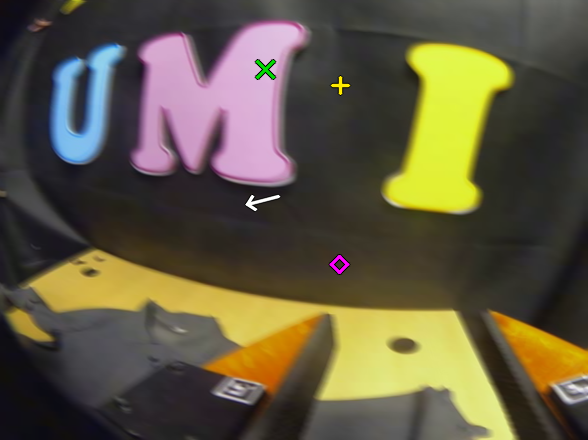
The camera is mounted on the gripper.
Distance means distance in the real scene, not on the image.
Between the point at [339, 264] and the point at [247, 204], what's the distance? 21.4 centimeters.
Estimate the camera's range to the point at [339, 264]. 55.3 centimeters.
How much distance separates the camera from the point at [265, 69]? 40.8 centimeters.
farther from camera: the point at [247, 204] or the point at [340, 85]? The point at [247, 204].
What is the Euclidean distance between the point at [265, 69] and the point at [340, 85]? 12.6 centimeters.
